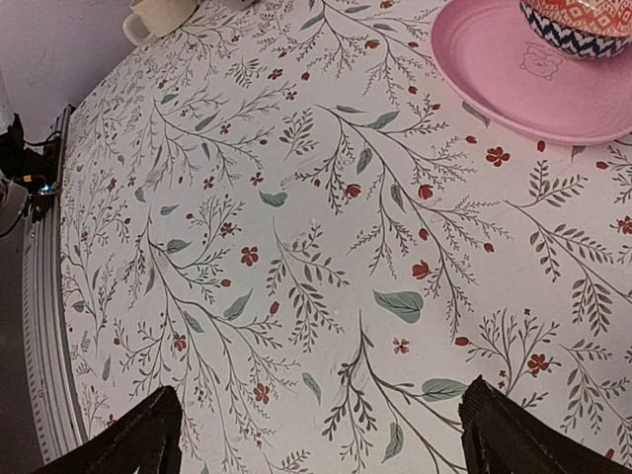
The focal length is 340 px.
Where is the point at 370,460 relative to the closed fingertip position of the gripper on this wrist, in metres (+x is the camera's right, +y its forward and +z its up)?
(0.032, 0.082, -0.088)

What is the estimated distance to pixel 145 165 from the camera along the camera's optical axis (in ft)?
1.171

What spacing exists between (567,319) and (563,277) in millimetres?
26

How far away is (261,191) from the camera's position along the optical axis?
27.6 cm

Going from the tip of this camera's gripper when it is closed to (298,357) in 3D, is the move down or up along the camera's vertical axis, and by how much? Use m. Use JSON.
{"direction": "down", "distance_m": 0.031}

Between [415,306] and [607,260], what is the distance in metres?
0.136

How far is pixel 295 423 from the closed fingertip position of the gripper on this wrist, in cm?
13.1

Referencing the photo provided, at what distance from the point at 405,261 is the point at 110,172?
39.2 cm

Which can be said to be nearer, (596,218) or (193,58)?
(596,218)

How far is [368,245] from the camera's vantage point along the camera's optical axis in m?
0.227

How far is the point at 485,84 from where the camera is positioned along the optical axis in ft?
0.754

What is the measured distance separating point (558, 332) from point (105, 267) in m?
0.419

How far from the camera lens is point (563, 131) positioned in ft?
0.630

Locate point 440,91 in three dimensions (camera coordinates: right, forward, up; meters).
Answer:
(0.101, 0.247, 0.118)

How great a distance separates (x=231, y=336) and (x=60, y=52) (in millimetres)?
704

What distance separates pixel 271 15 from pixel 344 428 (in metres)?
0.464

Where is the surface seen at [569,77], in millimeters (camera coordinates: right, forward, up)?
(207, 202, 129)

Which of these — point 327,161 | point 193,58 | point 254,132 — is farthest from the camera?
point 193,58

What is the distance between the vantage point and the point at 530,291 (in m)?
0.177

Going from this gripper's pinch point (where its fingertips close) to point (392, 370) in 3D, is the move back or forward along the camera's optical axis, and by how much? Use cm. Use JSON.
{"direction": "forward", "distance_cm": 9.9}

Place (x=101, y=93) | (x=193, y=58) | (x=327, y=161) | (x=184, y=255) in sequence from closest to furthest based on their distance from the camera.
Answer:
(x=327, y=161) < (x=184, y=255) < (x=193, y=58) < (x=101, y=93)

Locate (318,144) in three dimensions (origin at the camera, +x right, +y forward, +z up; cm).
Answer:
(0.1, 27.2, 7.4)

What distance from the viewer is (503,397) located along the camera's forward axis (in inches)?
2.94

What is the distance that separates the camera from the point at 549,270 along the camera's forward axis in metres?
0.176

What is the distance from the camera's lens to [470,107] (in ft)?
0.764

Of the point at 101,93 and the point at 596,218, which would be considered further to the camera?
the point at 101,93

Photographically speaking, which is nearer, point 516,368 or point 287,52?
point 516,368
